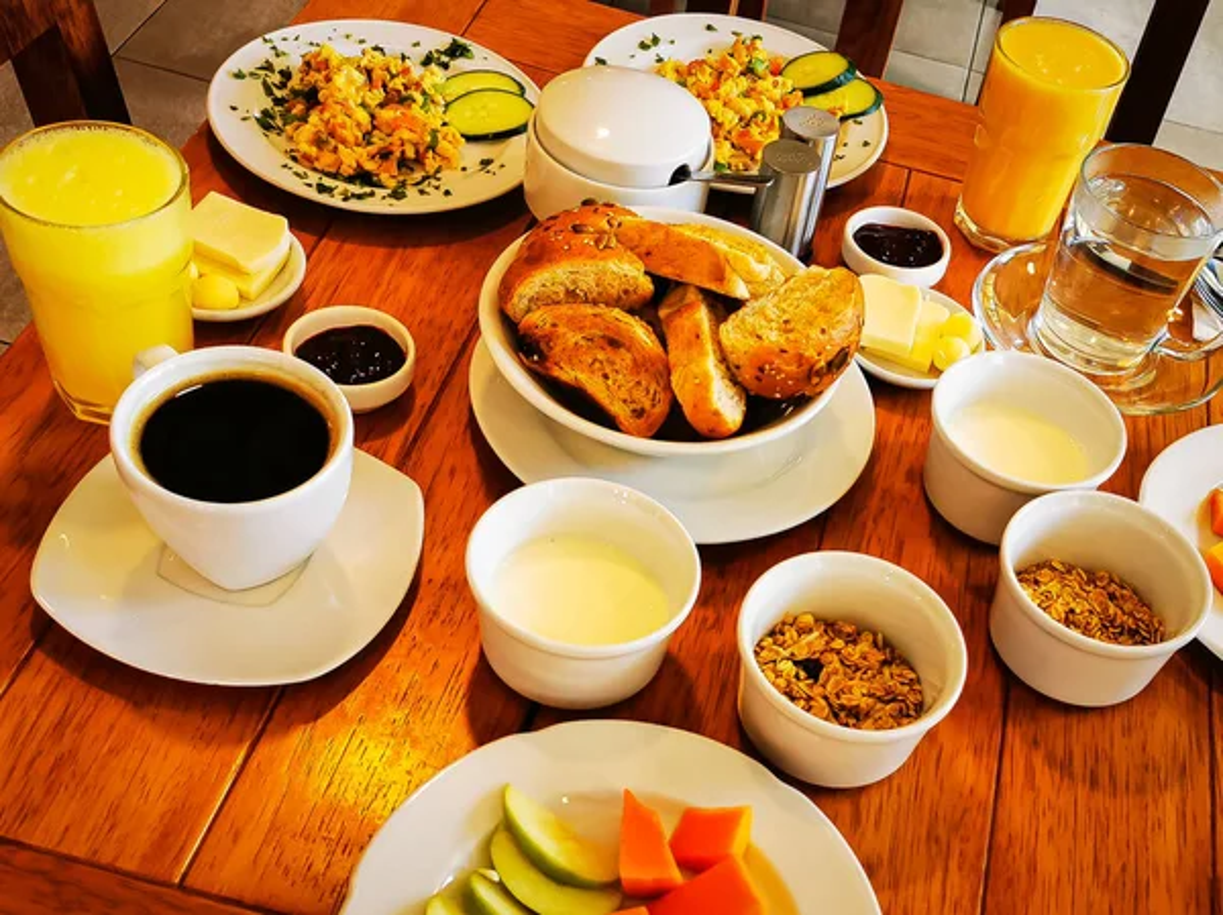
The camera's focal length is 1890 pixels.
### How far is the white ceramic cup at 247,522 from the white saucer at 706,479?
23.0 centimetres

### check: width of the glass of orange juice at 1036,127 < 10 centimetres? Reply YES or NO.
YES

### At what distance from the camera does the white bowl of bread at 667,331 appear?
87.7 centimetres

